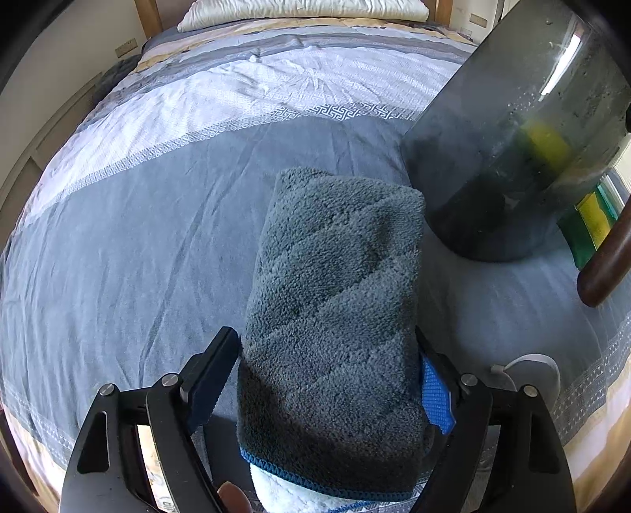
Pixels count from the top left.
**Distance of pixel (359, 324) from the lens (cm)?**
~9 cm

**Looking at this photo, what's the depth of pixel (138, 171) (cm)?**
~19 cm

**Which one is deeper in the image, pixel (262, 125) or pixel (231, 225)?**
pixel (262, 125)

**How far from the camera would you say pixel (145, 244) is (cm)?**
~15 cm

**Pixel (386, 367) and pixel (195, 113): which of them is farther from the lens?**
pixel (195, 113)

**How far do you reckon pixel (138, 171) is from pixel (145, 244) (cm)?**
~11 cm

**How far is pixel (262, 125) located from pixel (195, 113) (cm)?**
~11 cm

